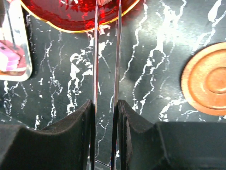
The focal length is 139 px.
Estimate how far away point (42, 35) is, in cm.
26.2
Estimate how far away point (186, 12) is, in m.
0.195
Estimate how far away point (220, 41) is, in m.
0.195
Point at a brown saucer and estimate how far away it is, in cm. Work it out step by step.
Position in the image: (208, 79)
Edge pixels: (203, 49), (203, 112)
Apparent size = 112 − 49 = 63 px
Physical size ≈ 9.7 cm
Distance from the camera = focal length × physical size / apparent size = 139 × 9.7 / 63 = 21.4 cm
